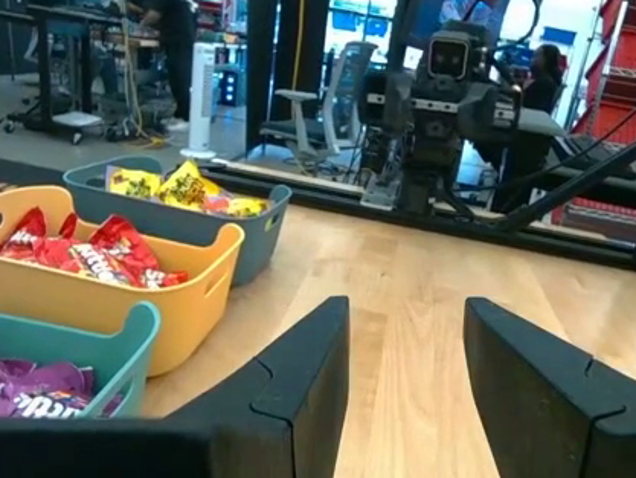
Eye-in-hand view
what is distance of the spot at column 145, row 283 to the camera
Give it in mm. 412 millimetres
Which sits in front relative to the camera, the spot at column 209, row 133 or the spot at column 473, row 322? The spot at column 473, row 322
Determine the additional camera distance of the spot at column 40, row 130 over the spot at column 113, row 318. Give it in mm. 4131 millimetres
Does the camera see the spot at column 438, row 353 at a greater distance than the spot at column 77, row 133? No
